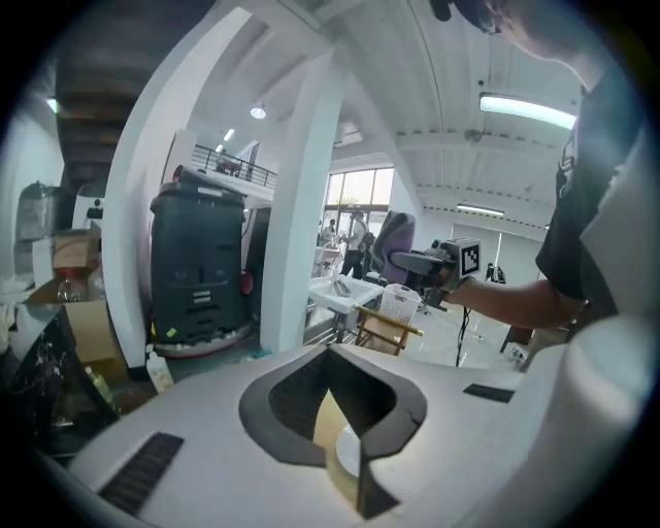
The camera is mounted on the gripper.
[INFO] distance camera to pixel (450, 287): 24.9 cm
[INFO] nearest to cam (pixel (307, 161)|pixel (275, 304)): pixel (307, 161)
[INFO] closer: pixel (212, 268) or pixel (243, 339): pixel (212, 268)
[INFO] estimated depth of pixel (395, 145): 169.1 cm
